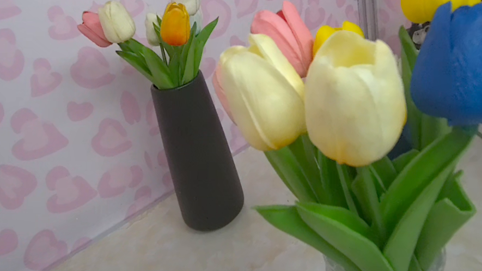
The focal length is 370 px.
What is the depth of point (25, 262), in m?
0.549
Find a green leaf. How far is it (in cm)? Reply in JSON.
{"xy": [282, 216], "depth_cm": 15.3}
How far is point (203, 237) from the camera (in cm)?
52.5
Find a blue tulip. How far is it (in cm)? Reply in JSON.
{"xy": [464, 64], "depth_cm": 13.0}
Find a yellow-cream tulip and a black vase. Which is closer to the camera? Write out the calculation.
Yellow-cream tulip: at (355, 89), depth: about 11.3 cm
Black vase: at (206, 181), depth: about 50.5 cm
Comparison: 11.3 < 50.5
Answer: yellow-cream tulip
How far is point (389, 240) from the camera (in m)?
0.174
